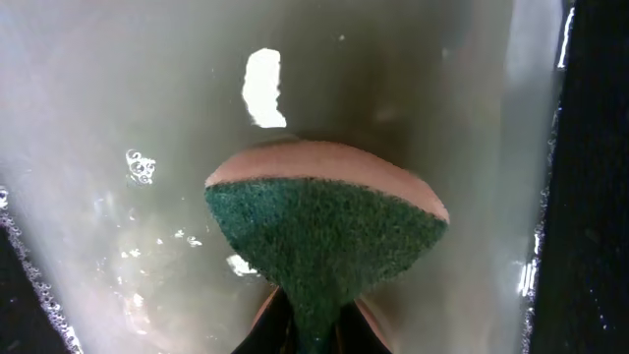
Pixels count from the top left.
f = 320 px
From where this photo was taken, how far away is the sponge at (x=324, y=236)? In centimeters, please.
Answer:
Approximately 7.0 centimeters.
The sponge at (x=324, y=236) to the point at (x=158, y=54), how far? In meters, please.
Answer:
The distance is about 0.067 meters.
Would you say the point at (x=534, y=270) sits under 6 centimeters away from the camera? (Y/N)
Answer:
N
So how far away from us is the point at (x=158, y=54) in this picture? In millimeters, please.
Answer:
87 millimeters or so.
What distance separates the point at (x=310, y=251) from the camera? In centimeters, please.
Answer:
Somewhere near 7.1 centimeters.
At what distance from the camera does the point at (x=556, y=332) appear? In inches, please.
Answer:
3.9 inches.
